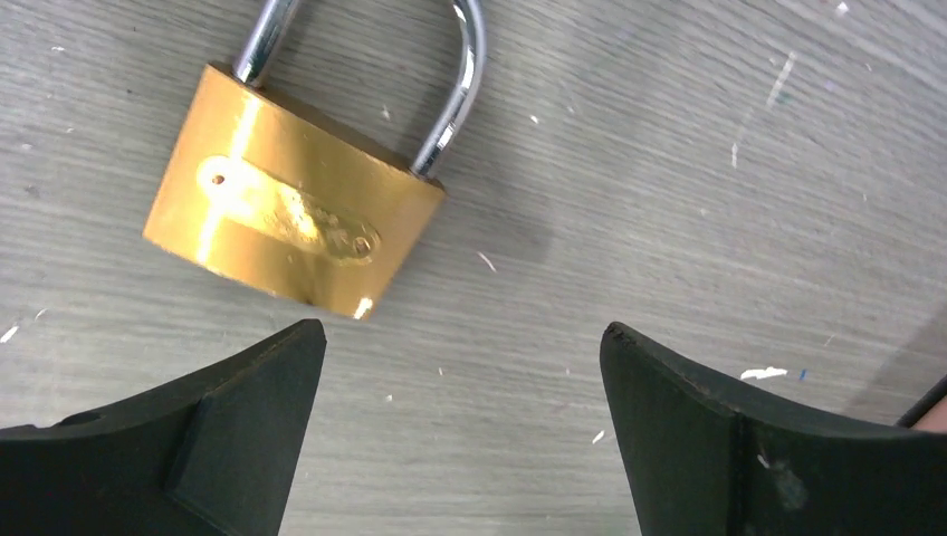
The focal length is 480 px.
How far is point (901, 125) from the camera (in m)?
0.180
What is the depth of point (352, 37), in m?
0.125
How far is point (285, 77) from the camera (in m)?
0.126
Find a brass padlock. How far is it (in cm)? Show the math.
Location: (294, 207)
Endpoints: (200, 82), (434, 169)
Apparent size = √((434 - 200)² + (169 - 82)²) = 250 px
Physical size ≈ 6.3 cm
Depth = focal length · physical size / apparent size = 480 · 6.3 / 250 = 12.1 cm
